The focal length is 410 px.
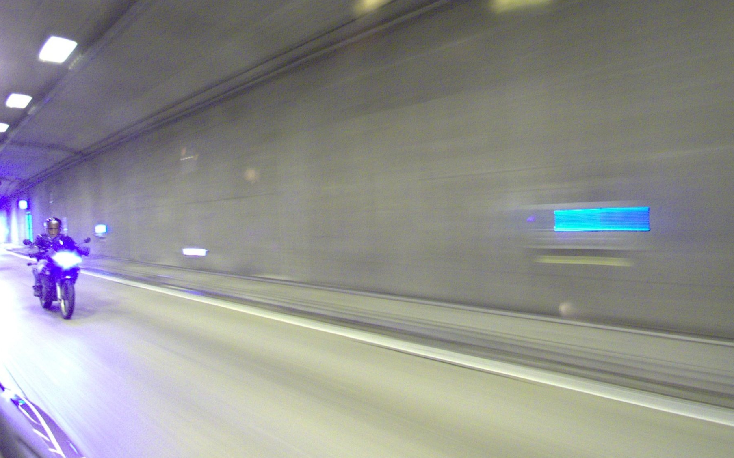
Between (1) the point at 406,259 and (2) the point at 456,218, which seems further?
(1) the point at 406,259

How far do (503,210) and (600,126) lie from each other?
1.60m

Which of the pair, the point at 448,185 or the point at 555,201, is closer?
the point at 555,201

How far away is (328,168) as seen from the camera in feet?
26.8

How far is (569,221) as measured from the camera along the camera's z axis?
17.1 feet

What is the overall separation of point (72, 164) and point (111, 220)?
6680mm

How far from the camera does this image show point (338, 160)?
26.2ft

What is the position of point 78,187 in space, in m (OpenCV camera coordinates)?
(-14.98, -2.12, 20.96)

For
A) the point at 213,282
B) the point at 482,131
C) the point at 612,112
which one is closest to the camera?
the point at 612,112

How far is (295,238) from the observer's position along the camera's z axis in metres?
8.99

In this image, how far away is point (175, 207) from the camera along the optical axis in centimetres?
1300

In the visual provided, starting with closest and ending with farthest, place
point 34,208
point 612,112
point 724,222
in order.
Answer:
point 724,222 → point 612,112 → point 34,208

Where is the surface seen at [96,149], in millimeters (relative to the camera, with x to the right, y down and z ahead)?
(-12044, -3425, 17945)

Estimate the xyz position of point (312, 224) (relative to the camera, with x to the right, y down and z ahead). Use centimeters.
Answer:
(-116, -9, 858)

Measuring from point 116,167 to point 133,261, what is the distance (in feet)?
13.4

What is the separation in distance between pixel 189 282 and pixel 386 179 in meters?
6.44

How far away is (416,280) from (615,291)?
293 centimetres

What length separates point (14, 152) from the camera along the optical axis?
19.5 meters

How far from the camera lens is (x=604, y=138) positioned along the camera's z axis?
494 cm

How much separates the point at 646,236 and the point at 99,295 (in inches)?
421

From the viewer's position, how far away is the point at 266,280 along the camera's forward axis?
989cm

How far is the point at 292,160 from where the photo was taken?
8.89m

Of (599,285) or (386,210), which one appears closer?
(599,285)
